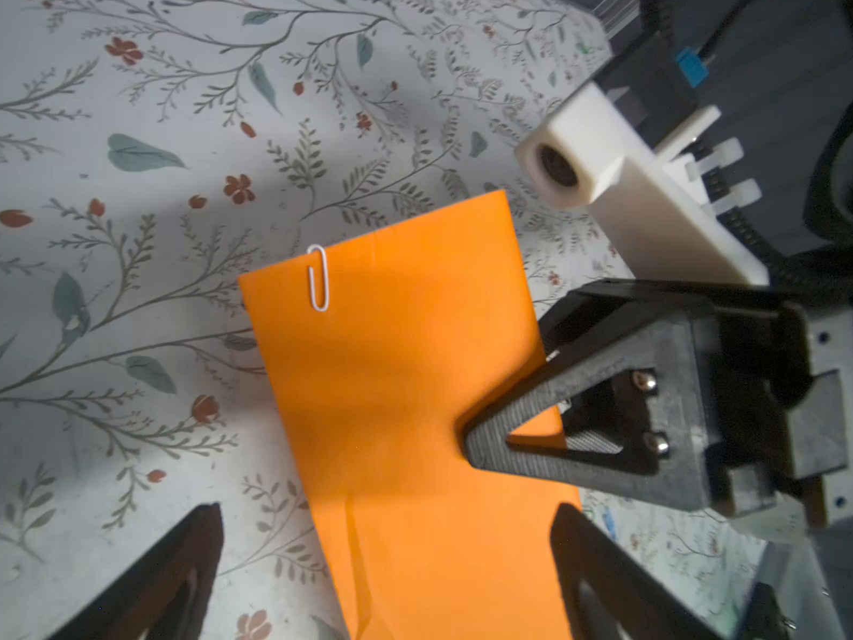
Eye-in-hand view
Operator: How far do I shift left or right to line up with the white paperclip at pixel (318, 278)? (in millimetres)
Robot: left by 23
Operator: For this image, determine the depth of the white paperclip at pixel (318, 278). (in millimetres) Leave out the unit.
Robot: 130
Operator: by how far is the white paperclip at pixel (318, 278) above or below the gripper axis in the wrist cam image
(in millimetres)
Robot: up by 40
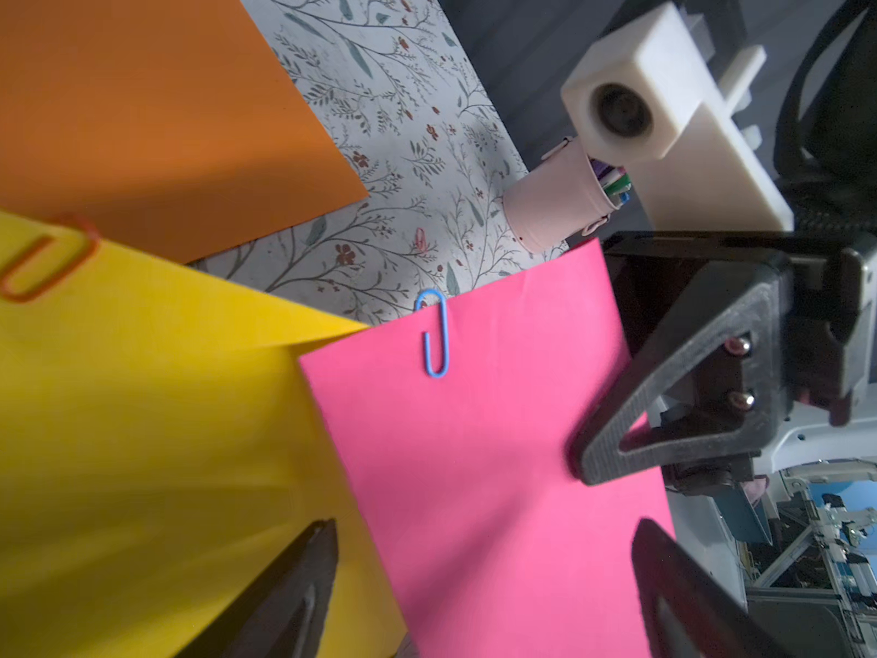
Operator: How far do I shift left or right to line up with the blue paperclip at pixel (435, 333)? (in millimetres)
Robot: left by 12
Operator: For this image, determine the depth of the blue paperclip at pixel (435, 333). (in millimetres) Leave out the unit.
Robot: 98
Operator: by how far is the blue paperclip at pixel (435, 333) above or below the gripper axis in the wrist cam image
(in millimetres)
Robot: up by 43
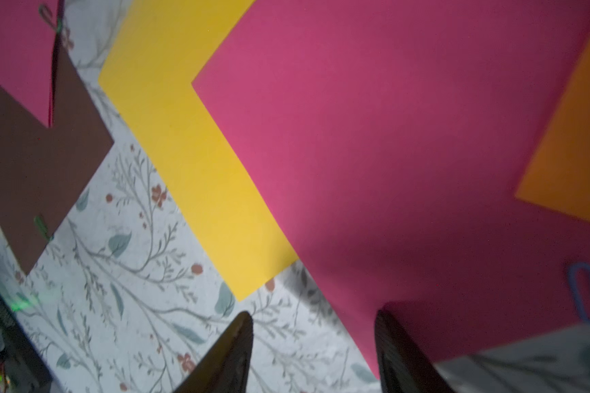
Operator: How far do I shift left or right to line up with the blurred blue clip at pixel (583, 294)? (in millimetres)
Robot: right by 79
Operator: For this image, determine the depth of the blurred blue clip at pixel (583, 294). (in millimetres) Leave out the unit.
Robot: 68
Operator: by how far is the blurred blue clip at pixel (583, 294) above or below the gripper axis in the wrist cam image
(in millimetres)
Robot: up by 32
